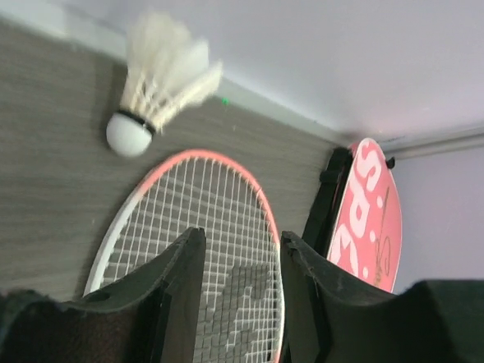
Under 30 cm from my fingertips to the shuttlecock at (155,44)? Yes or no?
Yes.
